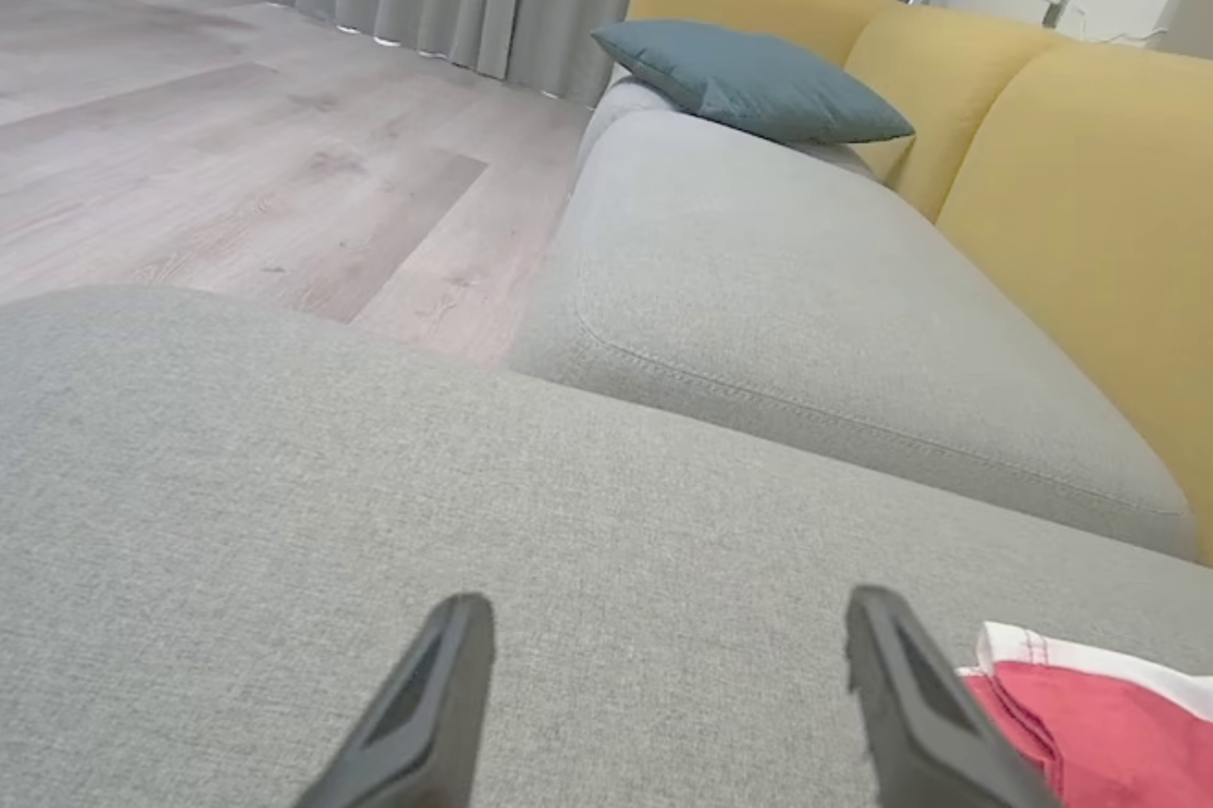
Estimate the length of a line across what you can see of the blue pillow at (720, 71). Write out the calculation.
Physical size ≈ 66.1 cm
Edge pixels: (594, 32), (911, 131)
Apparent size = √((911 - 594)² + (131 - 32)²) = 332 px
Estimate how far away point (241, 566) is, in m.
0.272
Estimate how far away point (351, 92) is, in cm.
250.0
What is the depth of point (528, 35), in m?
3.403
